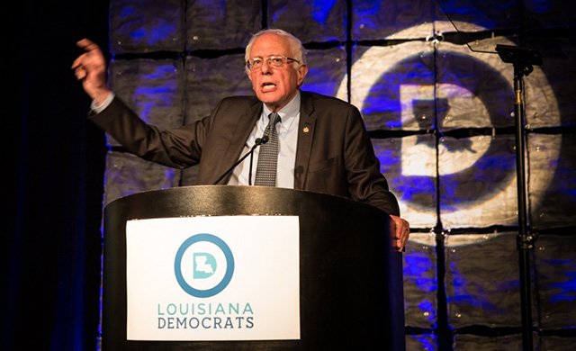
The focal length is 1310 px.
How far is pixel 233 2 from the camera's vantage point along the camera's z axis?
7297 mm

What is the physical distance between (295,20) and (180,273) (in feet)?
14.2

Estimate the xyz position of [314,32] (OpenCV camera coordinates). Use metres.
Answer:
(0.14, -0.77, 7.10)

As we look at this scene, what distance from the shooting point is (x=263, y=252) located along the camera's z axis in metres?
2.95

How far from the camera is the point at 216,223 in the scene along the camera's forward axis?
2.96 m

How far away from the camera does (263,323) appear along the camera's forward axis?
2.92 metres

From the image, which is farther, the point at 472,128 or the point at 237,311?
the point at 472,128

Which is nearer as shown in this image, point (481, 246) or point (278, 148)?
point (278, 148)

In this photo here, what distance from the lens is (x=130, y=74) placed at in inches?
290

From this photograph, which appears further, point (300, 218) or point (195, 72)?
point (195, 72)

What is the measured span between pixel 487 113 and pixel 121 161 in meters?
2.02

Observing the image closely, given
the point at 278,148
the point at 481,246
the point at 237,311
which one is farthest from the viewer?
the point at 481,246

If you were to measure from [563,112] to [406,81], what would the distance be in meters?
0.84

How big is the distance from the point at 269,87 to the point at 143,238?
6.35 feet

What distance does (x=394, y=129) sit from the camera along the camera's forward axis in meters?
6.82

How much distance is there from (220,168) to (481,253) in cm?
230

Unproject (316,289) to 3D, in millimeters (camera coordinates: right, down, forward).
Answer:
(65, 262, 3016)

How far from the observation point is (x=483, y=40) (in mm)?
6434

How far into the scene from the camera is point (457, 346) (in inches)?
254

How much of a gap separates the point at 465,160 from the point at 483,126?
196mm

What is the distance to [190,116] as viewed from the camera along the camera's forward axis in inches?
283

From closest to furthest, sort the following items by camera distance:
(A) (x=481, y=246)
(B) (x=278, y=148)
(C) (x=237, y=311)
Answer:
(C) (x=237, y=311)
(B) (x=278, y=148)
(A) (x=481, y=246)

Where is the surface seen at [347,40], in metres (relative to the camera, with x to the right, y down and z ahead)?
(0.32, -0.72, 7.04)
